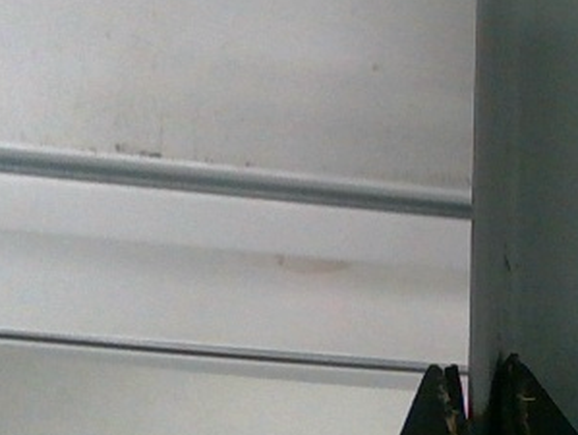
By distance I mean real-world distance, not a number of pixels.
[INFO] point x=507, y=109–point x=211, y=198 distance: 6.0 inches
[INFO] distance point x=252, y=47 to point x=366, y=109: 1.7 inches
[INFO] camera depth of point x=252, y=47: 10.5 inches
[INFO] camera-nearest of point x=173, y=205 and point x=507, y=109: point x=507, y=109
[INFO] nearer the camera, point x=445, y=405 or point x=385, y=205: point x=445, y=405
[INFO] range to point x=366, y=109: 10.2 inches
